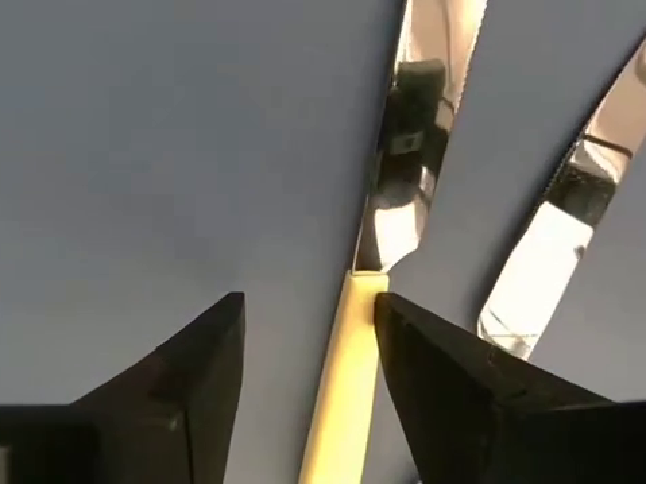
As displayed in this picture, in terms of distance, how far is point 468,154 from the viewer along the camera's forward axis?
0.297 feet

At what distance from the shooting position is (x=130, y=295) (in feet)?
0.353

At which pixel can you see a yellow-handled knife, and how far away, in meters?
[343,364], 0.113 meters

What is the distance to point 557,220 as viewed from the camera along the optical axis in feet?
0.324

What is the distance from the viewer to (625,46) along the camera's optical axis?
8.6 cm

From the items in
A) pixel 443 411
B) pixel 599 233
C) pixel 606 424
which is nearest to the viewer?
pixel 606 424

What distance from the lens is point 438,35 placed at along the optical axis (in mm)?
82

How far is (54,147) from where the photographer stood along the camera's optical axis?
0.088 metres

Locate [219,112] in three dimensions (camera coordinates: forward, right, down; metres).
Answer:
(0.084, -0.020, -0.025)

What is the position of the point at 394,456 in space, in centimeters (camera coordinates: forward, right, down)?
(13.9, 2.2, 6.7)

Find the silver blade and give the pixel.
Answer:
(417, 123)

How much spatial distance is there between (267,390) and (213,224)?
53 millimetres

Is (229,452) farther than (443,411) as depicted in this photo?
Yes

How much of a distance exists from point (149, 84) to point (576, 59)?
0.266ft

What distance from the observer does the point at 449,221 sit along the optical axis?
0.319 feet

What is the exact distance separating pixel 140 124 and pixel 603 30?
89 mm

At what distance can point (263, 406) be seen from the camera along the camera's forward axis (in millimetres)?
125

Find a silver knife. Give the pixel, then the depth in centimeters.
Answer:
(565, 217), 9.9 centimeters

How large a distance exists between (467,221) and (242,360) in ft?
0.187

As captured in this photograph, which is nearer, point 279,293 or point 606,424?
point 606,424
